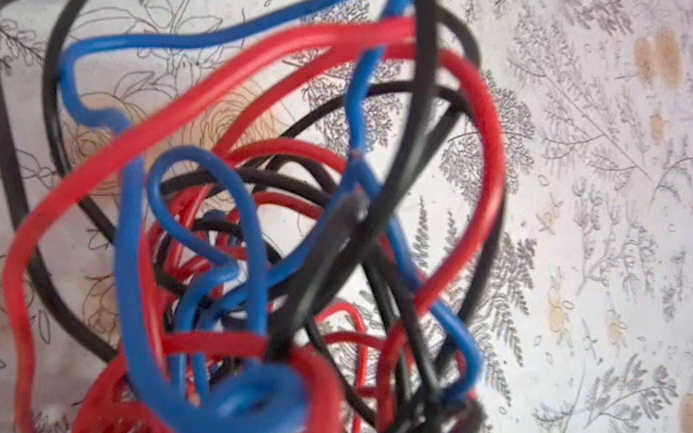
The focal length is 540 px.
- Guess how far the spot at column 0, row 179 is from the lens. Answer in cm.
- About 10.8 cm.
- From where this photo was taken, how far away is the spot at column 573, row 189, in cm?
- About 31.4 cm.
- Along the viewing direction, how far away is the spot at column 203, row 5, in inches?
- About 6.0 in.
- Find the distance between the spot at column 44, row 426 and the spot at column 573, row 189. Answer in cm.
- About 27.3 cm.
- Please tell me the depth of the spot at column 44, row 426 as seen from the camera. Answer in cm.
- About 11.5 cm.
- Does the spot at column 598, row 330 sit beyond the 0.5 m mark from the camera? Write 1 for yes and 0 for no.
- 0
